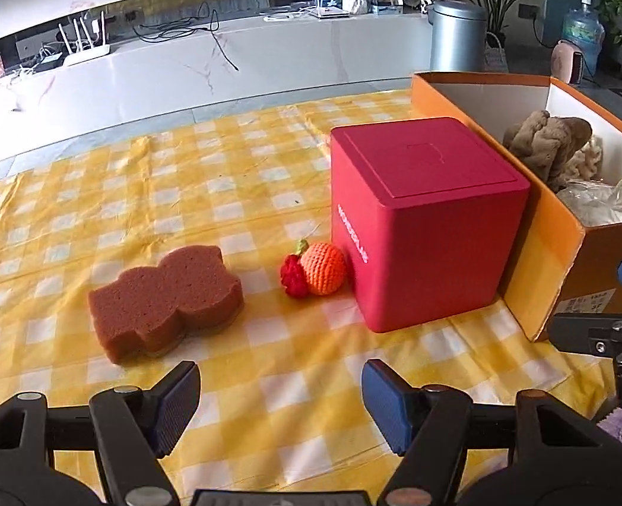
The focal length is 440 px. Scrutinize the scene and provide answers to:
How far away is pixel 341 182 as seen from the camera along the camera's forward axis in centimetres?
33.4

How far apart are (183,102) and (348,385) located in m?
1.630

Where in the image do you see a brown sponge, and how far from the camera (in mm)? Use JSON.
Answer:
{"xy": [166, 310], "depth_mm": 310}

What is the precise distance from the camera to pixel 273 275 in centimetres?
37.9

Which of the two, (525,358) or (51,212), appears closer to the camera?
(525,358)

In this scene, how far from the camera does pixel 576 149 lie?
0.388 m

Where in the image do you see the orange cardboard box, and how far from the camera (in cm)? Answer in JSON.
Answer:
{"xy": [552, 248], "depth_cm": 27.9}

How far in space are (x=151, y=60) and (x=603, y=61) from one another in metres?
2.781

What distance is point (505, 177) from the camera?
0.927ft

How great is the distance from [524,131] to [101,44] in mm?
1755

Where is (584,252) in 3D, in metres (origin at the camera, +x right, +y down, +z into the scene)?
(0.181, -0.002, 0.254)

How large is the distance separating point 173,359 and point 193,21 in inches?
70.90

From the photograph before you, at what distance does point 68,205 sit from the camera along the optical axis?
0.478 m

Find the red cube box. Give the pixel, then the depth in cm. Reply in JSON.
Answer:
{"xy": [427, 224], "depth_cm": 27.2}

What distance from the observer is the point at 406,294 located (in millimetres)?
311

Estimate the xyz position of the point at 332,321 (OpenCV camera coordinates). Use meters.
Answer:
(0.017, 0.052, 0.341)

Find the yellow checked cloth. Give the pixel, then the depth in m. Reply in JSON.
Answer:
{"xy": [41, 236], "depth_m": 0.435}

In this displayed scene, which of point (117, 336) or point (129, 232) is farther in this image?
point (129, 232)

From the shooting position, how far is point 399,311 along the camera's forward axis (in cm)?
32.1

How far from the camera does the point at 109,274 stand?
15.16 inches

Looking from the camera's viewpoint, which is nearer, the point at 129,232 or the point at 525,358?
the point at 525,358
